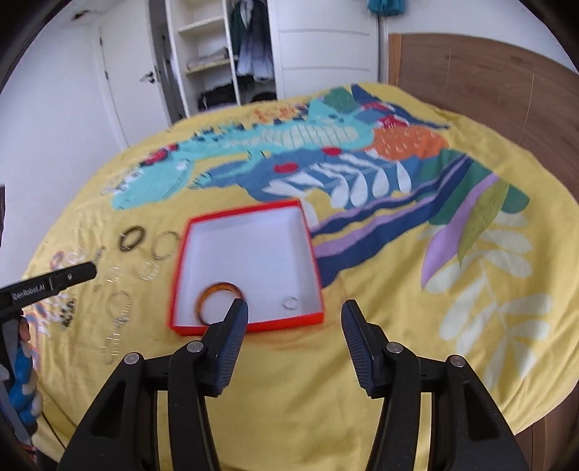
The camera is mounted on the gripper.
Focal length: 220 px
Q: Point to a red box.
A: (277,323)
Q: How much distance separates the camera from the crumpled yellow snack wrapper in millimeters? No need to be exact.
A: not in view
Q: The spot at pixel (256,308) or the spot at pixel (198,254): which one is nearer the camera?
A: spot at pixel (256,308)
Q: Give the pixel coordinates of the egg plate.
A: egg plate not visible
